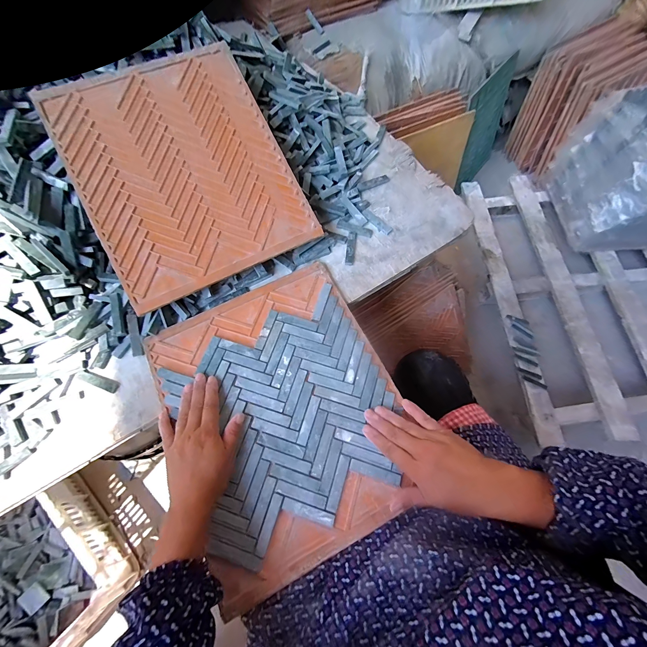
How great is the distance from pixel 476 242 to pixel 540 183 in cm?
39.4

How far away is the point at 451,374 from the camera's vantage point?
500 mm

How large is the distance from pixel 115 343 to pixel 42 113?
0.334 metres

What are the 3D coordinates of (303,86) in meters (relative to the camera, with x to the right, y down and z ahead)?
(-0.039, -0.453, 0.555)

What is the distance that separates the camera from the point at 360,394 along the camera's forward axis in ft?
1.321

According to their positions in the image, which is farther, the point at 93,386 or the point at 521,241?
the point at 521,241

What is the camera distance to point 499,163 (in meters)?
1.202

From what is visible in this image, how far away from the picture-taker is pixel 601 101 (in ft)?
2.663

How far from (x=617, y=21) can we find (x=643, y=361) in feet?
3.735

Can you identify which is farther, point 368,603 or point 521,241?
point 521,241

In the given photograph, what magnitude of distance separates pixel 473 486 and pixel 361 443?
0.432ft

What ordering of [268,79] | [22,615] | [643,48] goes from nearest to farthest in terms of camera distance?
[268,79], [22,615], [643,48]

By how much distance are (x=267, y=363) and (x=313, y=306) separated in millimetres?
111

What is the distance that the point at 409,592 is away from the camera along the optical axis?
0.289 m

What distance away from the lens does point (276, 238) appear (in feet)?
1.493

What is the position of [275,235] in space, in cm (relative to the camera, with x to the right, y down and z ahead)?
(-7.6, -13.8, 45.6)

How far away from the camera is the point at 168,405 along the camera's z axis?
0.405 m

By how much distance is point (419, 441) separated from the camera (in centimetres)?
34.6

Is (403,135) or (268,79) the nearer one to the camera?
(268,79)

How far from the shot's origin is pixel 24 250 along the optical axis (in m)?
0.413

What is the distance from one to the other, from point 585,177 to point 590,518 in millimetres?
1033

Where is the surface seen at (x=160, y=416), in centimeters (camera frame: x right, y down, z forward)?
(-22.1, 12.6, 39.4)

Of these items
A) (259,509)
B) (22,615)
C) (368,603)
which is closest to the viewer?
(368,603)
